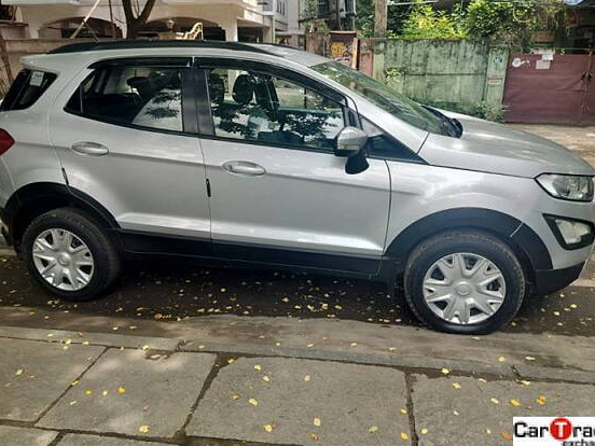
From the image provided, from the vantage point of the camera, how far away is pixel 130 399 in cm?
266

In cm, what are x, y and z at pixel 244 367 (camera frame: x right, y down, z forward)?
(-30, 82, 291)

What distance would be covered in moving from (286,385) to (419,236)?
4.15ft

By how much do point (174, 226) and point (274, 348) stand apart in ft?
3.78

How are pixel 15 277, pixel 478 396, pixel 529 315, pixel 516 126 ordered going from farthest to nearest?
1. pixel 516 126
2. pixel 15 277
3. pixel 529 315
4. pixel 478 396

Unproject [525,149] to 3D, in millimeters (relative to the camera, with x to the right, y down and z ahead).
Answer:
(1521, -493, 3380)

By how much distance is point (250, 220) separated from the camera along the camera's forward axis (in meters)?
3.49

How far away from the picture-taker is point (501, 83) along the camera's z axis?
1266cm

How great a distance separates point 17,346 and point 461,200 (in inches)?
113

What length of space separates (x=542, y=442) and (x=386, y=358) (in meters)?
0.91

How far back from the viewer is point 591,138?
1132cm

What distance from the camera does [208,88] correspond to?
3480 mm

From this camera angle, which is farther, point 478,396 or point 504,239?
point 504,239

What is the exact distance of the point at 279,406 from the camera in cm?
261

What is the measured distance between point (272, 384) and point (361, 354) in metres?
0.58

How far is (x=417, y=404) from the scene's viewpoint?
2605 mm

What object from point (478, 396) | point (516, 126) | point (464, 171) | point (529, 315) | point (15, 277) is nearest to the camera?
point (478, 396)

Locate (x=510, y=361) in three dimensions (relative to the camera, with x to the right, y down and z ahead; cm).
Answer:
(125, 82, 300)

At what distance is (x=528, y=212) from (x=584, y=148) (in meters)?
8.65

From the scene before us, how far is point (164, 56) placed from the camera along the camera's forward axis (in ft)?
11.5

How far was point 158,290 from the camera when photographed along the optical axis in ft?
13.6

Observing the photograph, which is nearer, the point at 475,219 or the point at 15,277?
the point at 475,219
